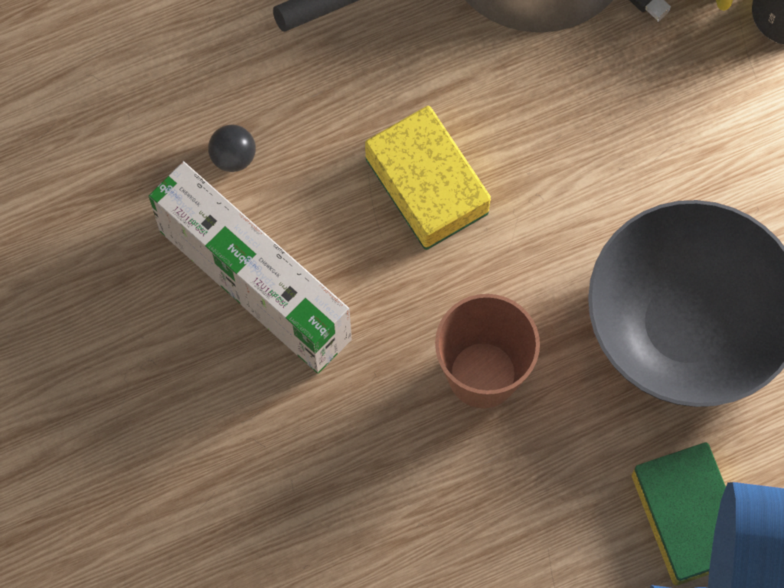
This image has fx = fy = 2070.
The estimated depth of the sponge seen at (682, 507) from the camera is 1.62 m.
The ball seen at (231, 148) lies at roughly 1.71 m from the camera.
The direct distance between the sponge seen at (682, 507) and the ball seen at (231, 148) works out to 0.47 m.
